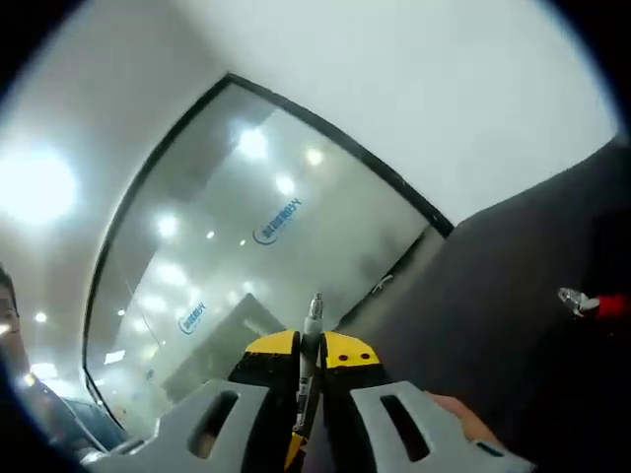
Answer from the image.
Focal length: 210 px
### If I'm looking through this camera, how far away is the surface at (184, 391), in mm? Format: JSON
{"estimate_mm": 805}

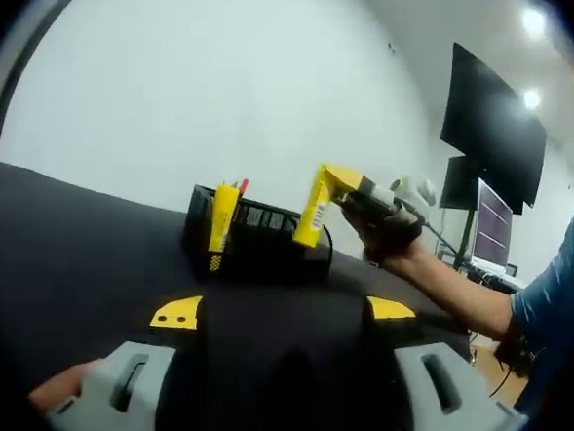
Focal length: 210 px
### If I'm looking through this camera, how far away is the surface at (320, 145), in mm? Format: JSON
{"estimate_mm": 829}

